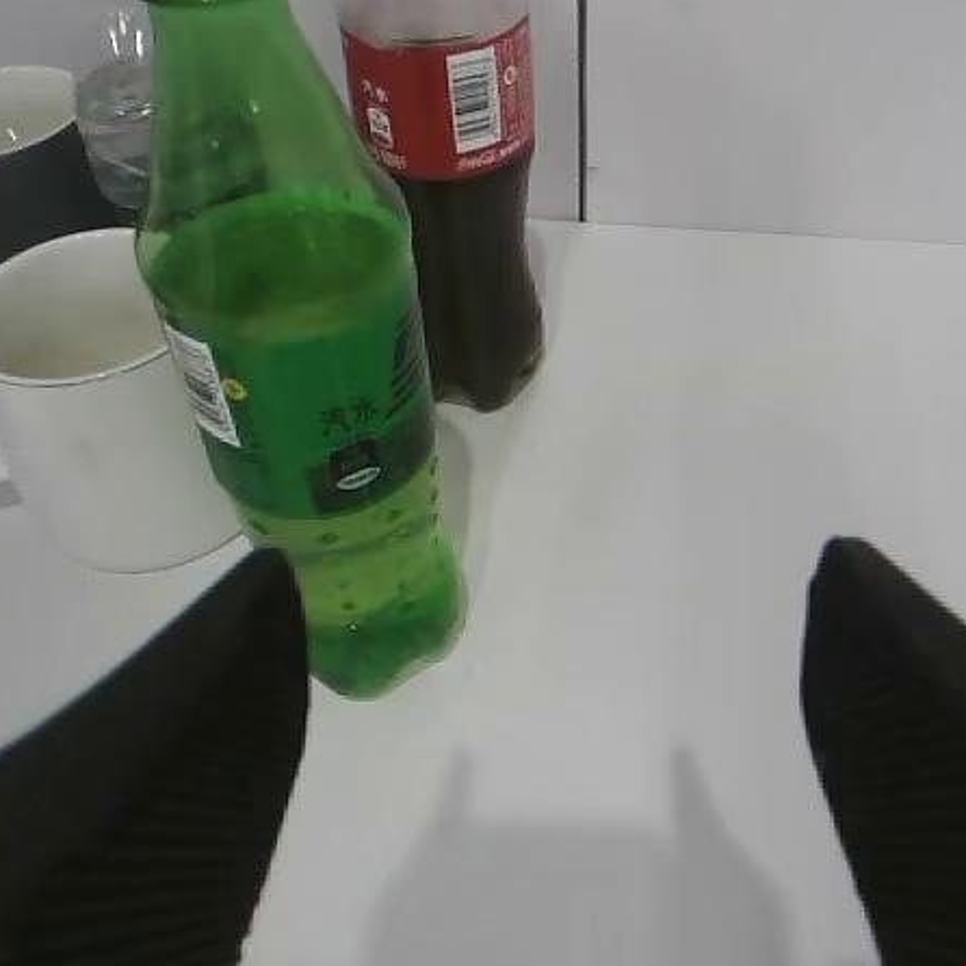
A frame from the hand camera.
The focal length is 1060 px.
Distance from the claw tips to the sprite at 304,403 is estimated at 118 mm.
